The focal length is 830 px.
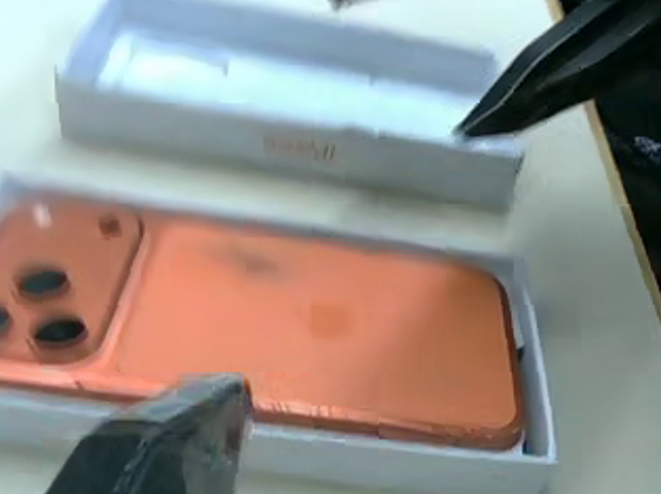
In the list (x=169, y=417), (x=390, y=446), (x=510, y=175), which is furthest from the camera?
(x=510, y=175)

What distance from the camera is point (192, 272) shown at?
278mm

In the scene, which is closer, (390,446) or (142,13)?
(390,446)

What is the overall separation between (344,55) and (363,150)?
0.099 meters

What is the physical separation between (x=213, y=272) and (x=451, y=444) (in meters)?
0.097

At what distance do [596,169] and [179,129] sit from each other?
0.204 m

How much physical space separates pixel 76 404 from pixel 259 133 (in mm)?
142

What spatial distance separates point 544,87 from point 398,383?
100 mm

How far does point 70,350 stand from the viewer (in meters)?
0.245

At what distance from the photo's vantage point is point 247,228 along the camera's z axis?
299mm

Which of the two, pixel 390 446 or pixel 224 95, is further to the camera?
pixel 224 95

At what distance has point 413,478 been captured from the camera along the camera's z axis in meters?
0.235

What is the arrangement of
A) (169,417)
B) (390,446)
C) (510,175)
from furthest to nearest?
1. (510,175)
2. (390,446)
3. (169,417)

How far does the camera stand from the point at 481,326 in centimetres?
28.0

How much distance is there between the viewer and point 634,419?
0.274 meters

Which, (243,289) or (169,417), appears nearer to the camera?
(169,417)

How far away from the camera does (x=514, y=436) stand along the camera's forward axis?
0.245 metres

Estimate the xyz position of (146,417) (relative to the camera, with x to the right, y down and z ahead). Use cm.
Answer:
(-1.7, 1.6, 8.0)

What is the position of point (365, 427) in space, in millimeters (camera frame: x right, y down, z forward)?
(10, 53, 240)

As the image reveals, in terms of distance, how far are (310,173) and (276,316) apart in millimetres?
98

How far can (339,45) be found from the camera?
16.61 inches

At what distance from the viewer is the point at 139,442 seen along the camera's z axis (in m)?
0.074

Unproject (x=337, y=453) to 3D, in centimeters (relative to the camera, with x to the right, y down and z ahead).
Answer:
(0.2, 5.9, 23.4)
